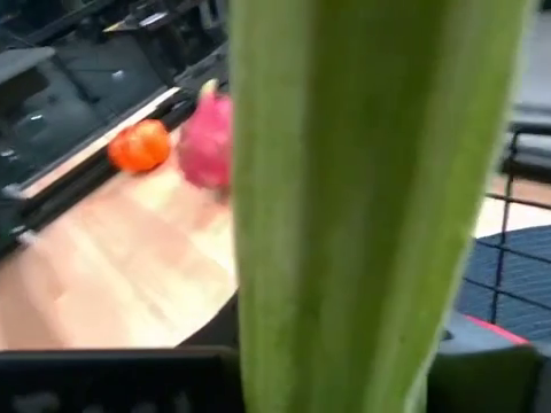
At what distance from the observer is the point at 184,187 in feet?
1.490

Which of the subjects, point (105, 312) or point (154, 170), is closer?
point (105, 312)

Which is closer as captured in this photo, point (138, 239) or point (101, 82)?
point (138, 239)

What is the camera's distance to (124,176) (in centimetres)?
53.5

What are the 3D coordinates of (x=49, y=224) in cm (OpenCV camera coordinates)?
(-30.5, 2.4, 51.1)

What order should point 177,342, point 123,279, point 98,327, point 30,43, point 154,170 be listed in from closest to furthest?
point 177,342 → point 98,327 → point 123,279 → point 154,170 → point 30,43

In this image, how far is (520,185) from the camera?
27.2 cm

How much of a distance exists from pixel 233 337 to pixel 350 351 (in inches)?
0.81

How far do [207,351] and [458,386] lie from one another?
35 millimetres

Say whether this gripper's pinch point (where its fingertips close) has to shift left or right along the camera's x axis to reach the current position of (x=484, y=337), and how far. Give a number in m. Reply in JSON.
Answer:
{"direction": "right", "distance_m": 0.019}

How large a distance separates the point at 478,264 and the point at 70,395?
0.259 m

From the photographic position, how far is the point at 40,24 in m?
2.811

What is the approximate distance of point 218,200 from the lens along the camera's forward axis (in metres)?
0.408

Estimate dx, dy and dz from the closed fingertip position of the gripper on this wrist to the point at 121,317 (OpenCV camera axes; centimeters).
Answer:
(-15.1, 7.9, 22.3)

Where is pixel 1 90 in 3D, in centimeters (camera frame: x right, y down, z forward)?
(-55.1, -23.5, 76.3)

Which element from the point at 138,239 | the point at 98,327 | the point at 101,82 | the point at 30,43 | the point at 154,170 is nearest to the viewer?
the point at 98,327

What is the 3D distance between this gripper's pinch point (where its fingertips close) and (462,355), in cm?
6.1

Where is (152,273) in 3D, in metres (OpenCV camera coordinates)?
(-0.117, 0.064, 0.359)

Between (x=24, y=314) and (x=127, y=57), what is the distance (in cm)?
333.4

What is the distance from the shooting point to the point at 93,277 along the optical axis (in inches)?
15.30

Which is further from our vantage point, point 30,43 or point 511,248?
point 30,43

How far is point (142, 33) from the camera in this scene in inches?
84.07

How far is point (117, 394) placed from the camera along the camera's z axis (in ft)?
0.118

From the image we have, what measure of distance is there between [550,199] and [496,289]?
9.5 centimetres

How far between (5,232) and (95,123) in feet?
10.043

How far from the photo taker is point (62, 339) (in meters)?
0.339

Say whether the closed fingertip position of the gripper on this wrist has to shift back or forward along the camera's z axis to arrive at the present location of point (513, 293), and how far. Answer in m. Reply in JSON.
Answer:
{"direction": "forward", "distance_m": 0.111}
